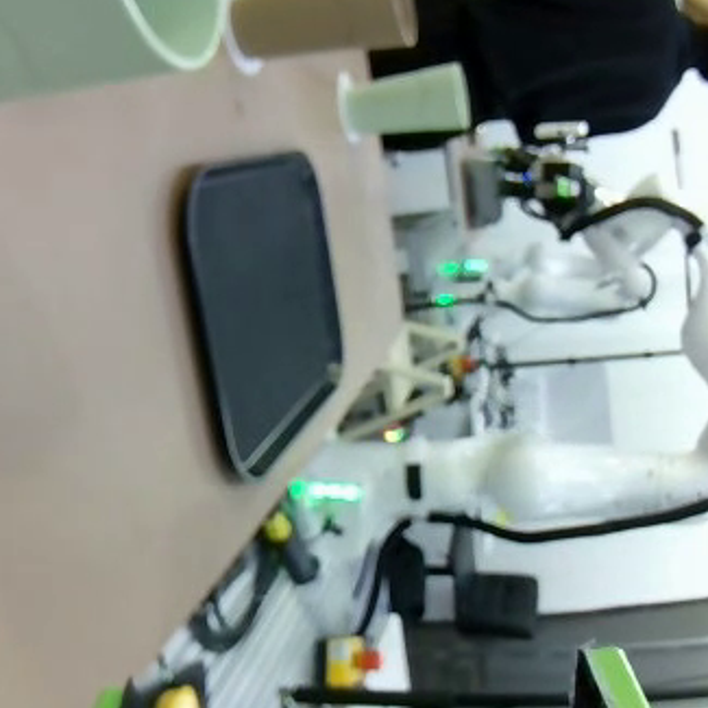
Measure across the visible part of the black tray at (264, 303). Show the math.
Actual size ≈ 26.0 cm
Opposite edges: (243, 163), (287, 445)
Apparent size = √((287 − 243)² + (445 − 163)²) = 285 px
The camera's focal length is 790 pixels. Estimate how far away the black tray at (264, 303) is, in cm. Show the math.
Distance from the camera = focal length × actual size / apparent size = 790 × 26.0 / 285 = 72.1 cm
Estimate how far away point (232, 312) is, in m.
0.634
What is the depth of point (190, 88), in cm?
60.5
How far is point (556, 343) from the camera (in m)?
3.480
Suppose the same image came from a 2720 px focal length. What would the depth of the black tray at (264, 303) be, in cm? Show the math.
Distance from the camera = focal length × actual size / apparent size = 2720 × 26.0 / 285 = 248.1 cm
